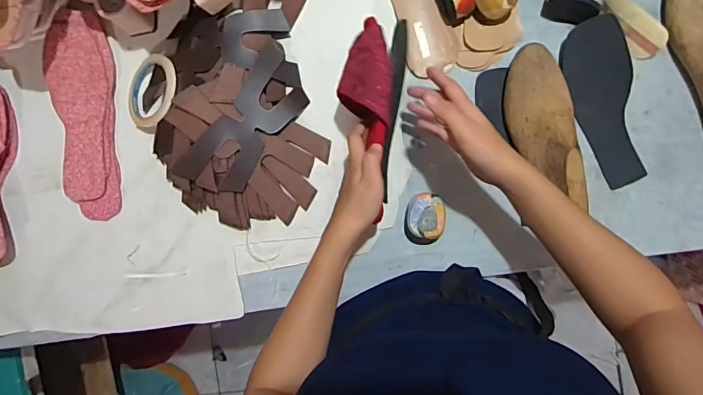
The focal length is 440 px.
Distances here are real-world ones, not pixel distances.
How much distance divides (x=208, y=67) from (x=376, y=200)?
11.36 inches

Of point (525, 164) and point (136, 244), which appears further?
point (136, 244)

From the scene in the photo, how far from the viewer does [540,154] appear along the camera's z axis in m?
0.531

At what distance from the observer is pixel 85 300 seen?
634 millimetres

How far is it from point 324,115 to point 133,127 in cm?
27.2

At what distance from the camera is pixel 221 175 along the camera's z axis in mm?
580

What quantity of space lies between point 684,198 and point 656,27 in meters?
0.214

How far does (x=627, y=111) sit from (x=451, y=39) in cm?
24.2

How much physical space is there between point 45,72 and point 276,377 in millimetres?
535

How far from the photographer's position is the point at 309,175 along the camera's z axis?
60.5cm

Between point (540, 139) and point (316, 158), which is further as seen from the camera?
point (316, 158)

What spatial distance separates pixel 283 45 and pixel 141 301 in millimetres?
415

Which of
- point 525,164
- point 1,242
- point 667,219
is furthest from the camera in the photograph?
point 1,242

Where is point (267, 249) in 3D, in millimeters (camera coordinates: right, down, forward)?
(-117, 72, 620)

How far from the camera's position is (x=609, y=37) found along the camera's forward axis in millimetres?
553

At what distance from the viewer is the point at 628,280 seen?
0.399m

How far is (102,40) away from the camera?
0.628 m

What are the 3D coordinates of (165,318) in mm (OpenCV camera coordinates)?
(-267, 173, 637)

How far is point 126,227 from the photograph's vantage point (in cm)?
63.4

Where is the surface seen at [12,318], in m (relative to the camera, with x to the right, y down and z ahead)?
(-0.501, 0.179, 0.656)

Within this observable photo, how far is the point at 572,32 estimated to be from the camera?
55.6 centimetres

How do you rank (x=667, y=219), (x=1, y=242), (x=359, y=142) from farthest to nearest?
(x=1, y=242) > (x=667, y=219) > (x=359, y=142)

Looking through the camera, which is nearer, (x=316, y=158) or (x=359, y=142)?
(x=359, y=142)
